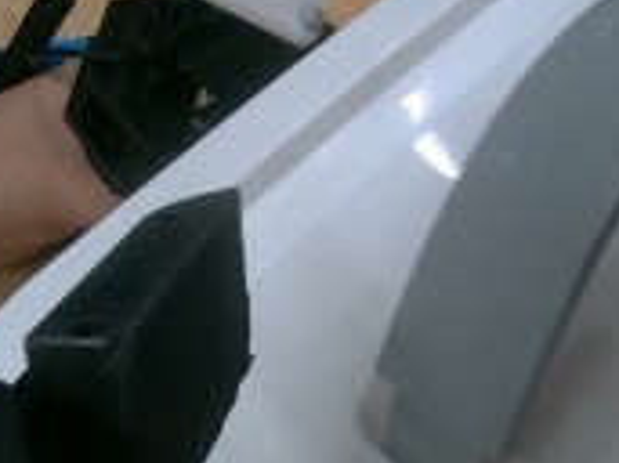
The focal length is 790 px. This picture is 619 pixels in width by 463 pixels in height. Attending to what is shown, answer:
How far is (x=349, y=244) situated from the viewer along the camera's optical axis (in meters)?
0.160

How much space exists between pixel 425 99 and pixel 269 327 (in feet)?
0.199

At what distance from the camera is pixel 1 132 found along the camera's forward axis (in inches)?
11.13

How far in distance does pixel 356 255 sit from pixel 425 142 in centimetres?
3.0

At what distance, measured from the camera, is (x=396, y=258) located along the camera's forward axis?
0.510ft

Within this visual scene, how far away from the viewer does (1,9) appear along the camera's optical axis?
1.514ft

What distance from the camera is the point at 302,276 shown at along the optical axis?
15.9 centimetres

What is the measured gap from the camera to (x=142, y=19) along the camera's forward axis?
0.778 ft

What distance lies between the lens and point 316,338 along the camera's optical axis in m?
0.152

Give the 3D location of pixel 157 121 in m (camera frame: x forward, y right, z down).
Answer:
(0.234, -0.043, -0.032)

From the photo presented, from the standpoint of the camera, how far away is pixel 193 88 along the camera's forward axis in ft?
0.776

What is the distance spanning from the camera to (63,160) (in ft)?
0.908

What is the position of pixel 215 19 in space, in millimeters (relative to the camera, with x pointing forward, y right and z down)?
(229, -26, -61)

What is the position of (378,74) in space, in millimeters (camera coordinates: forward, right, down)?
(174, 16, -35)

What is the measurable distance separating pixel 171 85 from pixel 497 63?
0.104 meters
